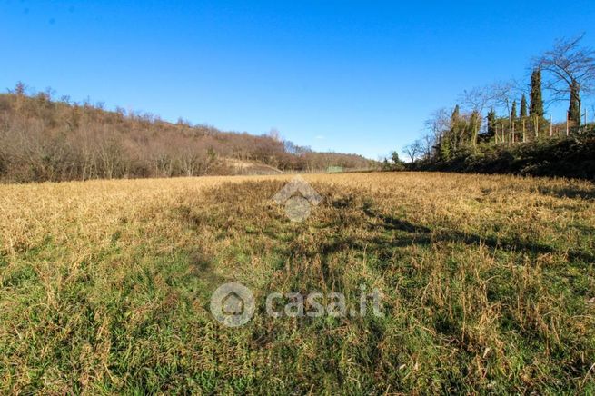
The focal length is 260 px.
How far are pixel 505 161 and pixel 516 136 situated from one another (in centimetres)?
1732

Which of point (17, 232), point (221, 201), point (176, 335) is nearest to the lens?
point (176, 335)

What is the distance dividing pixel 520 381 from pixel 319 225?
5.19 m

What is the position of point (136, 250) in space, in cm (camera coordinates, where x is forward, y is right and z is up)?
(522, -328, -106)

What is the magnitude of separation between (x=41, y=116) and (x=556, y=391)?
7847 cm

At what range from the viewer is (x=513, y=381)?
2.28 meters

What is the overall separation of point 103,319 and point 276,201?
26.8 ft

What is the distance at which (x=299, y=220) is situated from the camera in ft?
25.7

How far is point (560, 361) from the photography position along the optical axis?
238 centimetres

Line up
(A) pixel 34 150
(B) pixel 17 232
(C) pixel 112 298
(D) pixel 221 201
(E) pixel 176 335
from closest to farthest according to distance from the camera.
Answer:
1. (E) pixel 176 335
2. (C) pixel 112 298
3. (B) pixel 17 232
4. (D) pixel 221 201
5. (A) pixel 34 150

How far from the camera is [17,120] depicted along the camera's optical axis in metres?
34.9

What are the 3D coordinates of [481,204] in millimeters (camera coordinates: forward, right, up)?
(8398, 6049, -223)

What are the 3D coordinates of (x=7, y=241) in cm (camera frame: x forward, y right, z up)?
(518, -587, -87)

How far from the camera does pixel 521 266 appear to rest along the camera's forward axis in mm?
3852

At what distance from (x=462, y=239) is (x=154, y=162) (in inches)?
2233

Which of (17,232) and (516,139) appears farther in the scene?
(516,139)

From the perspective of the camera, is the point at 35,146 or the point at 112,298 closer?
the point at 112,298

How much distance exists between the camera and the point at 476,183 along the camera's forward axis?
14.1m

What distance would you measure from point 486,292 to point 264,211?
671 cm

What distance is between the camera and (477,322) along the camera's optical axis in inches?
110

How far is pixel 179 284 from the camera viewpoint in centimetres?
396

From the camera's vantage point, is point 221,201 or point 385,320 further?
point 221,201

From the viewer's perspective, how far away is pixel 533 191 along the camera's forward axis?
1022 cm
